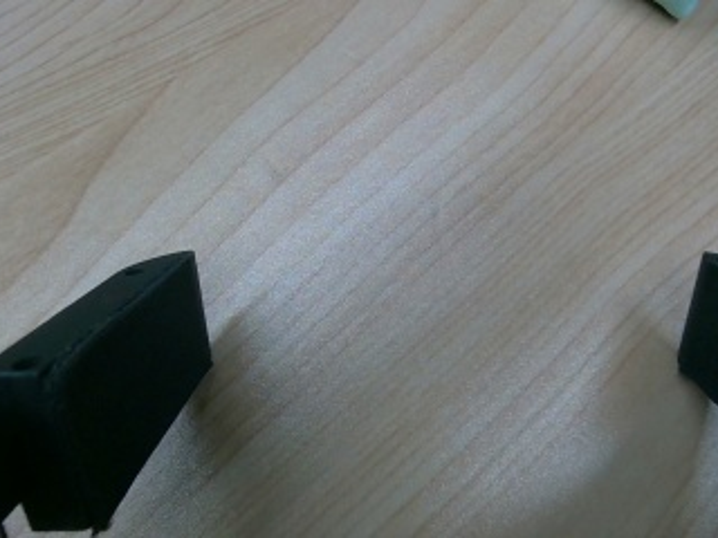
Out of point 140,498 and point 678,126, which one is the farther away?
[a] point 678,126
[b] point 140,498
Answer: a
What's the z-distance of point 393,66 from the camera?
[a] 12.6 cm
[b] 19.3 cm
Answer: a
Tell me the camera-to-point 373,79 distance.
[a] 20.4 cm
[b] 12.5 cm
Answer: b
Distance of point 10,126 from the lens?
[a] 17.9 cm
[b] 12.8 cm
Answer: b
